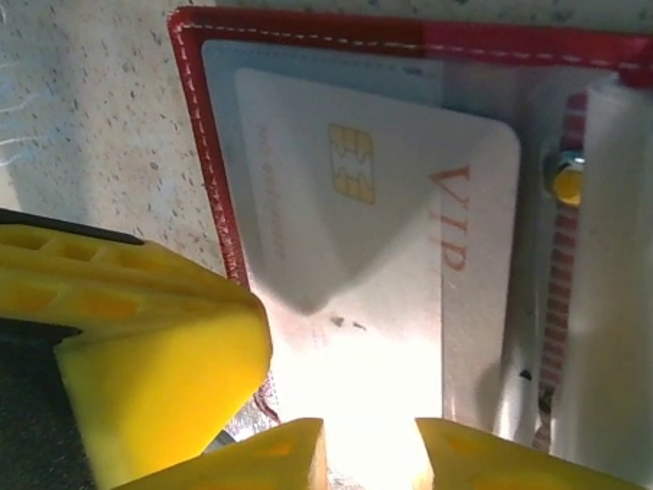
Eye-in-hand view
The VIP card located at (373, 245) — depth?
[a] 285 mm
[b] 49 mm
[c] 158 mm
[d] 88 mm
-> [d] 88 mm
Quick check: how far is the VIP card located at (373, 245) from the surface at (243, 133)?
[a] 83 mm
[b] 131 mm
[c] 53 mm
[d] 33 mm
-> [d] 33 mm
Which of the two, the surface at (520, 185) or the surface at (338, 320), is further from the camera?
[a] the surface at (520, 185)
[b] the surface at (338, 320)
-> [b] the surface at (338, 320)
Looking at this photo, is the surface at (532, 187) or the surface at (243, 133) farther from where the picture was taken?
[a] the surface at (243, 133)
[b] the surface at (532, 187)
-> [a] the surface at (243, 133)
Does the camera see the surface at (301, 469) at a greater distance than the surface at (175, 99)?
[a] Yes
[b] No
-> [b] No
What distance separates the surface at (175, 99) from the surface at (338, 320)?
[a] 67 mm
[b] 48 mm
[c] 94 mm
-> [a] 67 mm
